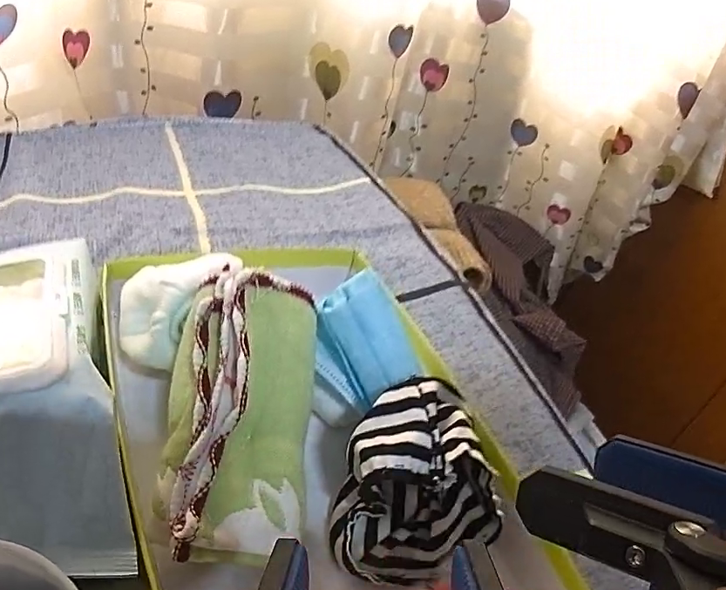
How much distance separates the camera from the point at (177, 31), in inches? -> It's roughly 21.3 inches from the lens.
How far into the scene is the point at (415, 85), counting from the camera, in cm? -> Roughly 70.6 centimetres from the viewpoint.
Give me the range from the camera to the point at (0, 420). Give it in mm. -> About 137 millimetres.
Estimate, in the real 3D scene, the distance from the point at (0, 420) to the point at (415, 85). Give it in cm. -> 68.1 centimetres
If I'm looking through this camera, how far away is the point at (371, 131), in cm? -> 69.7 centimetres or so.
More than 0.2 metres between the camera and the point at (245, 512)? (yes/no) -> No.
